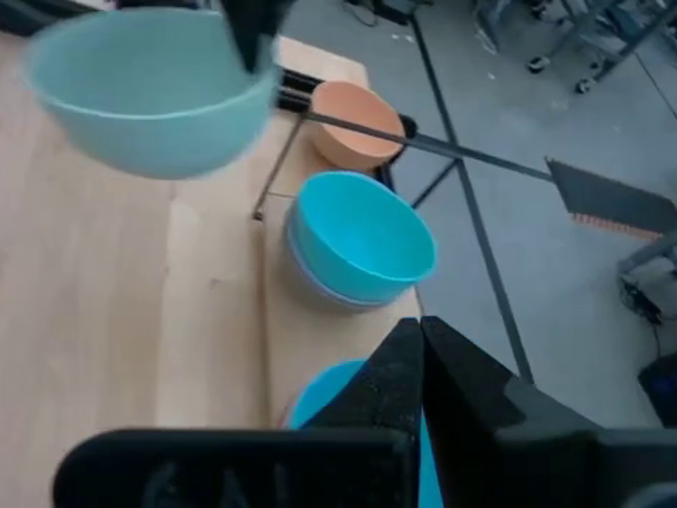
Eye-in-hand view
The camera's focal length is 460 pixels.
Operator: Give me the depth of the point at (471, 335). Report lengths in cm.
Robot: 178.6 centimetres
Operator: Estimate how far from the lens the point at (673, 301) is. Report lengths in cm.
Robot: 247.3 centimetres
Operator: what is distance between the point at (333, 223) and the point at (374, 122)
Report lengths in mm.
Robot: 278 millimetres
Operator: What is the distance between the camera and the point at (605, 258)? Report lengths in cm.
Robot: 249.9 centimetres
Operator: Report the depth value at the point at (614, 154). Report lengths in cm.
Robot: 326.1 centimetres
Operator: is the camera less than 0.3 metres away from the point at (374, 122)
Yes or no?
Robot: No
